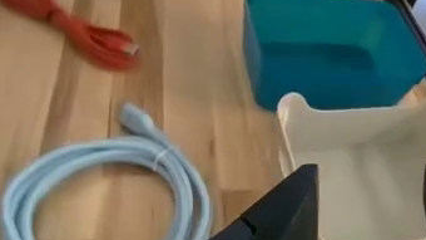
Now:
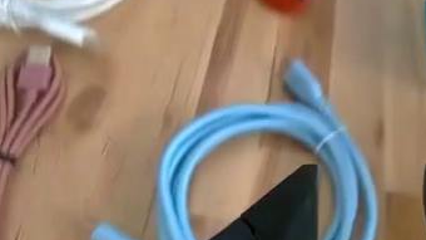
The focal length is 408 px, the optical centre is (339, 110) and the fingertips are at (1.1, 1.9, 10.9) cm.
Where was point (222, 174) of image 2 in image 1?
[67, 203]
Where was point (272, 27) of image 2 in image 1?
[106, 82]
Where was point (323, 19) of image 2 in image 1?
[153, 70]
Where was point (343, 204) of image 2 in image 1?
[180, 206]
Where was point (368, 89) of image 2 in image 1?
[199, 118]
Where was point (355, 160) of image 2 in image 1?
[187, 170]
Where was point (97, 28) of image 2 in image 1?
out of view
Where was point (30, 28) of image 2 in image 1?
out of view
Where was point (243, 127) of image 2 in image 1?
[84, 160]
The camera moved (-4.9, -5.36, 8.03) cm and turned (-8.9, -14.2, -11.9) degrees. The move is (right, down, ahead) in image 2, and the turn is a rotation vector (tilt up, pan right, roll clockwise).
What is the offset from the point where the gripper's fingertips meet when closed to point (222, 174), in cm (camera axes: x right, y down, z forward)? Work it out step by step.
Match in image 1: (67, 203)
Lens distortion: small
With the camera's turn undone = (67, 203) rotated by (8.9, 14.2, 11.9) degrees = (191, 91)
Parallax in y = 91 − 174 = -83 px
Pixels from centre = 91 − 110 = -19 px
Depth = (focal length × move down − pixels from centre × move ahead) ÷ parallax = (408 × (-5.36) − (-19) × 8.03) ÷ (-83) = (-2186.88 − (-152.57)) ÷ (-83) = -2034.31 ÷ (-83) = 24.5 cm
Right of the camera = (x − centre x) × depth ÷ focal length = (222 − 339) × 24.5 ÷ 408 = -7.0 cm
Down from the camera = (y − centre y) × depth ÷ focal length = (174 − 110) × 24.5 ÷ 408 = 3.8 cm
From the fingertips = (right, down, depth) − fingertips = (-7.0, 3.8, 24.5) − (1.1, 1.9, 10.9) = (-8.1, 1.9, 13.6) cm
Would closing now pinch that exact spot? no
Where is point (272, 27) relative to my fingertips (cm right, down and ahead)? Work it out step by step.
Match in image 1: (106, 82)
Lens distortion: small
With the camera's turn undone = (106, 82) rotated by (8.9, 14.2, 11.9) degrees = (236, -11)
Parallax in y = -11 − 27 = -38 px
Pixels from centre = -11 − 110 = -121 px
Depth = (focal length × move down − pixels from centre × move ahead) ÷ parallax = (408 × (-5.36) − (-121) × 8.03) ÷ (-38) = (-2186.88 − (-971.63)) ÷ (-38) = -1215.25 ÷ (-38) = 32.0 cm
Right of the camera = (x − centre x) × depth ÷ focal length = (272 − 339) × 32.0 ÷ 408 = -5.3 cm
Down from the camera = (y − centre y) × depth ÷ focal length = (27 − 110) × 32.0 ÷ 408 = -6.5 cm
From the fingertips = (right, down, depth) − fingertips = (-5.3, -6.5, 32.0) − (1.1, 1.9, 10.9) = (-6.4, -8.4, 21.1) cm
Would closing now pinch that exact spot? no
